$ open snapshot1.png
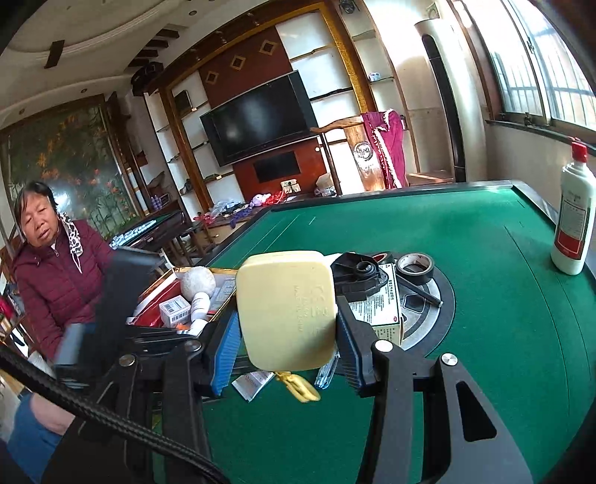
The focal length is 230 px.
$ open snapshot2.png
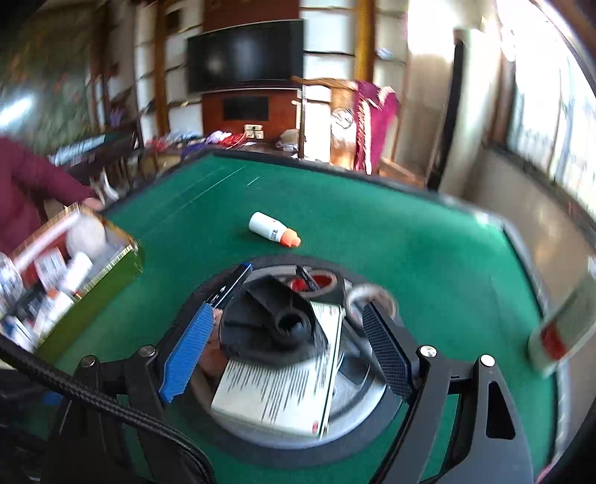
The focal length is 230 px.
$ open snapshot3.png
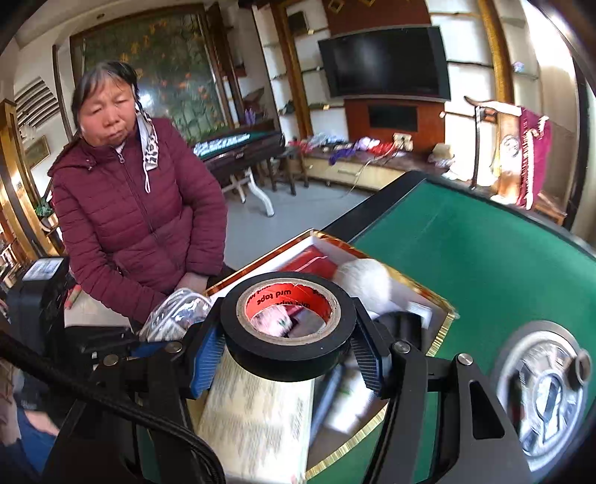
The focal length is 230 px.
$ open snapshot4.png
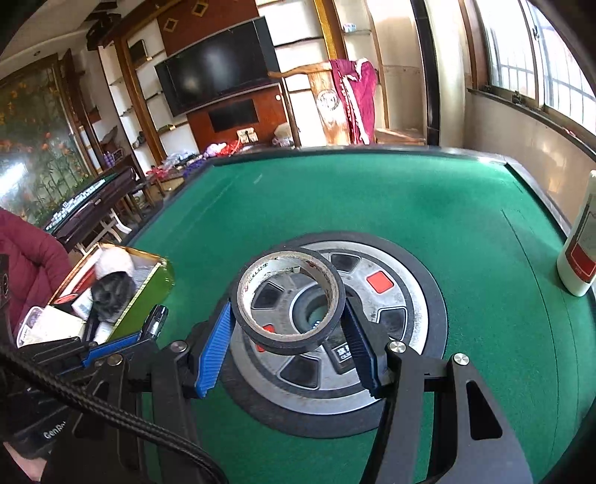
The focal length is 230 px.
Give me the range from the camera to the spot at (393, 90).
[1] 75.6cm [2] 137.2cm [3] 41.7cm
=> 2
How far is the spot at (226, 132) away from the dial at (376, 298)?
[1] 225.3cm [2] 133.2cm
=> 1
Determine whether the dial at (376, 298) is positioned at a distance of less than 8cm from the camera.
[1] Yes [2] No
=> 2
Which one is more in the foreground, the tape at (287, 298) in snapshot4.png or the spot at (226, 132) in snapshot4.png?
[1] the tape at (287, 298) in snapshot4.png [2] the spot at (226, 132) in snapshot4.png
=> 1
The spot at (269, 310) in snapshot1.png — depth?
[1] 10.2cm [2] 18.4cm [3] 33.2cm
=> 1
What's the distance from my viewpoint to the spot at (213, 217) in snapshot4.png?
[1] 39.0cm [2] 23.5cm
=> 1
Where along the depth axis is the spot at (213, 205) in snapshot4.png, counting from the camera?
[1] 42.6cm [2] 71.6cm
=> 1
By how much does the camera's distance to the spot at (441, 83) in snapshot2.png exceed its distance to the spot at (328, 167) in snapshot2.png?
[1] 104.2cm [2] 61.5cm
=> 2
